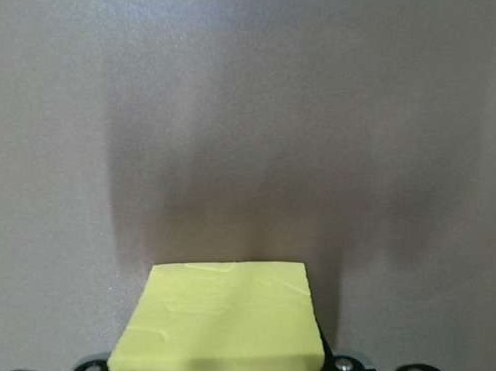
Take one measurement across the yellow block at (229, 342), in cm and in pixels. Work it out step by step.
Actual span ~ 5.9 cm
Edge pixels: (118, 342), (321, 342)
Span in the image = 321 - 118 = 203 px
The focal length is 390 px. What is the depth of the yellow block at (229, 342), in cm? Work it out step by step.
Distance from the camera = focal length * actual span / span in the image = 390 * 5.9 / 203 = 11.3 cm
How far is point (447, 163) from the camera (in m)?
0.16
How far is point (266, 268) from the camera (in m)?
0.16
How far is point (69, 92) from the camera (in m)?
0.15
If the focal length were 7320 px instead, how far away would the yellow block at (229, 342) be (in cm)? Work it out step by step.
Distance from the camera = focal length * actual span / span in the image = 7320 * 5.9 / 203 = 212.7 cm
